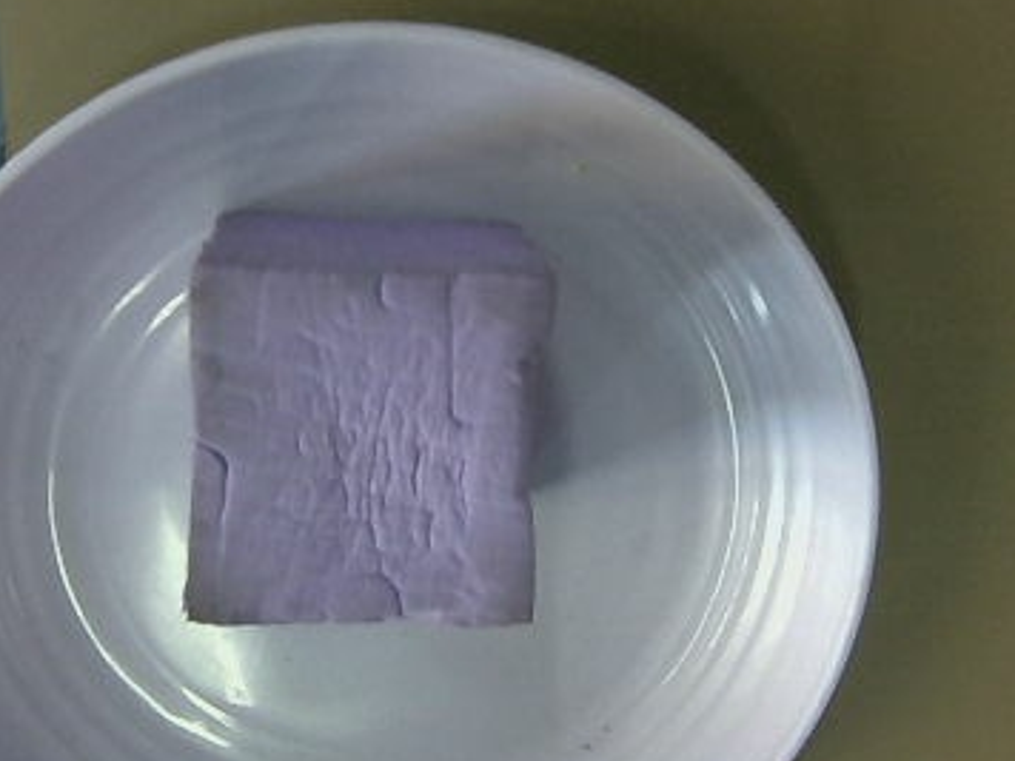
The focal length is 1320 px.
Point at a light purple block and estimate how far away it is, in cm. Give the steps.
Location: (372, 423)
Edges: (368, 624), (372, 222)
Size in pixels = √((372 − 368)² + (624 − 222)²) = 402 px
Real size ≈ 7.6 cm
Depth = focal length × real size / size in pixels = 1320 × 7.6 / 402 = 25.0 cm
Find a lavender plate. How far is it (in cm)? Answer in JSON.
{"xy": [679, 736], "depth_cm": 29.2}
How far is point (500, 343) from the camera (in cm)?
23.6
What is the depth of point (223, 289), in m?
0.231
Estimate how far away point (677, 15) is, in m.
0.263
